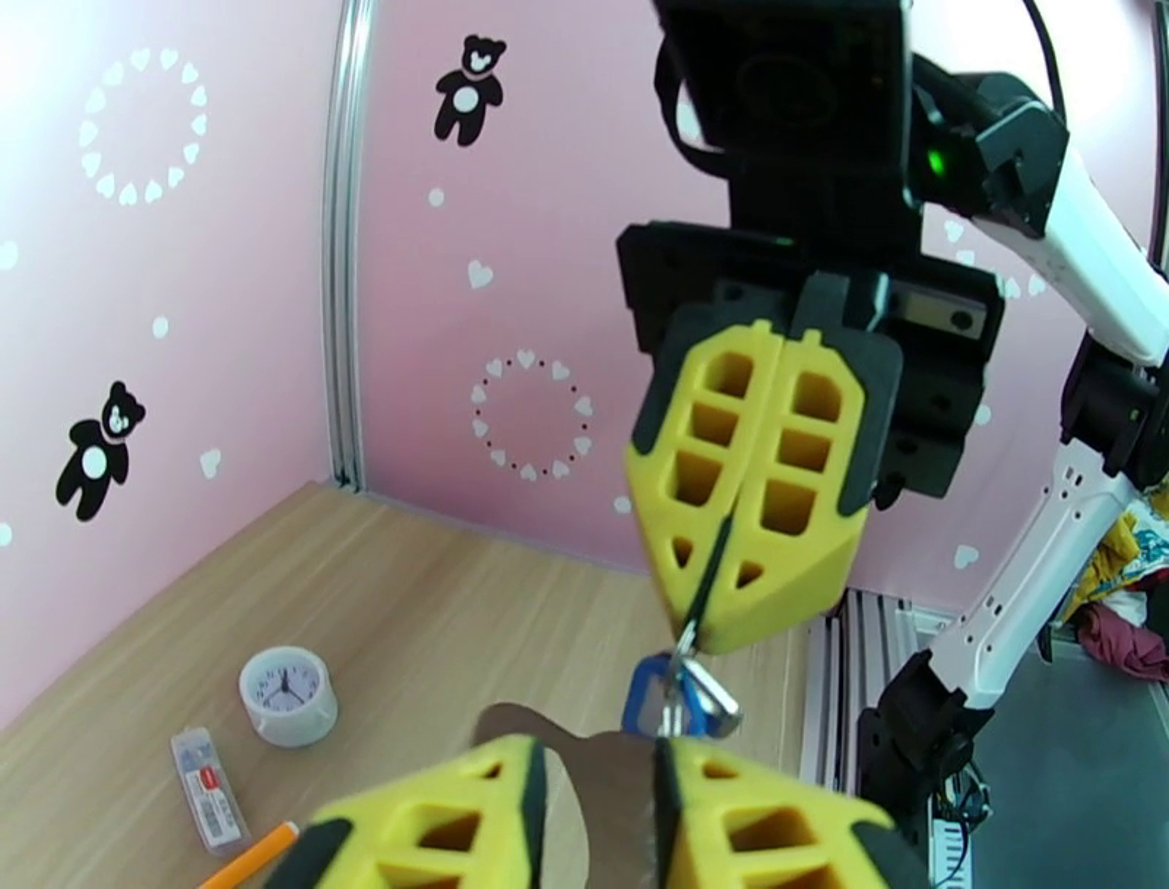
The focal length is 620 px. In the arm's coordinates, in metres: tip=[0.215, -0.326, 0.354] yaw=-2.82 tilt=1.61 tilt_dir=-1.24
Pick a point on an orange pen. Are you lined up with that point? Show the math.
Orange pen: at (265, 850)
Where the gripper would land if it went straight down: below the image
Gap right in the image ≈ -0.220 m
Gap up in the image ≈ 0.108 m
Image right, in the arm's axes = (cos(yaw), sin(yaw)) = (cos(-2.82), sin(-2.82)) = (-0.949, -0.316)
Image up, in the arm's axes = (-sin(yaw), cos(yaw)) = (0.316, -0.949)
Move = gap right × image right + gap up × image up = -0.220 × (-0.949, -0.316) + 0.108 × (0.316, -0.949) = (0.243, -0.033) m
New position = tip + move = (0.215, -0.326) + (0.243, -0.033) = (0.458, -0.359) m
Distance to move = √(0.243² + (-0.033)²) = 0.245 m
Lined up (within 0.02 m)? 0.245 ≥ 0.02, so no
